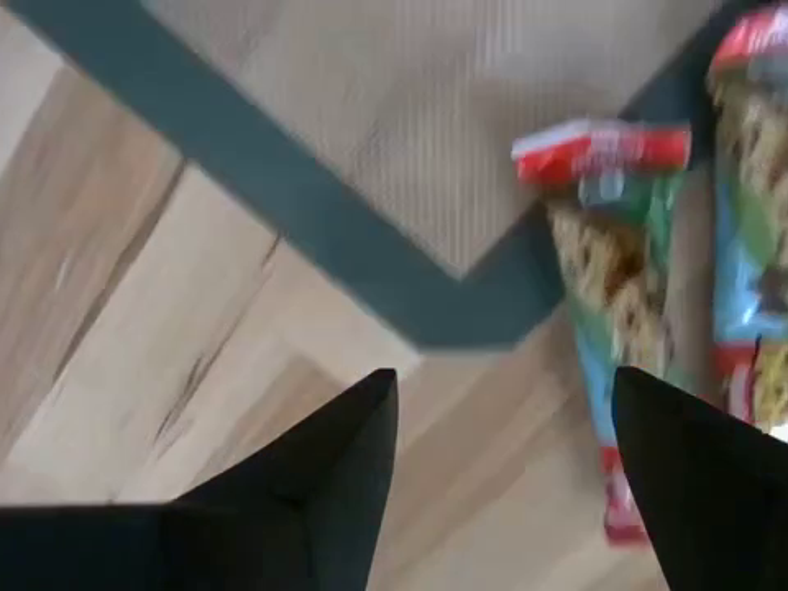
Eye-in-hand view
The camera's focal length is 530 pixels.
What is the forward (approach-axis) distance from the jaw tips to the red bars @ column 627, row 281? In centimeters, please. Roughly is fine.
around 4 cm
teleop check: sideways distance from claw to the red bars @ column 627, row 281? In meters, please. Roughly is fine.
right: 0.04 m
